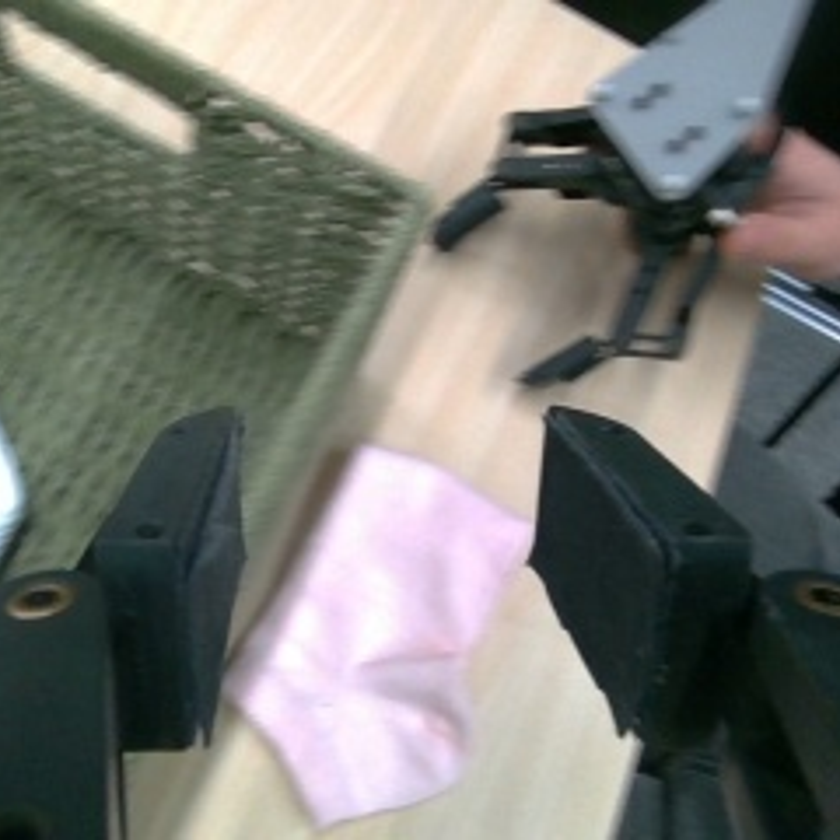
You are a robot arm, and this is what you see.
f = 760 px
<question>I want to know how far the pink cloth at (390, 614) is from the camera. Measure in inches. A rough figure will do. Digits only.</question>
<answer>12</answer>
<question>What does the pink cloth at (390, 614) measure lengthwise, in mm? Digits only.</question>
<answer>142</answer>
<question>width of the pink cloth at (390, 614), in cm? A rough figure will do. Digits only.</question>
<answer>9</answer>
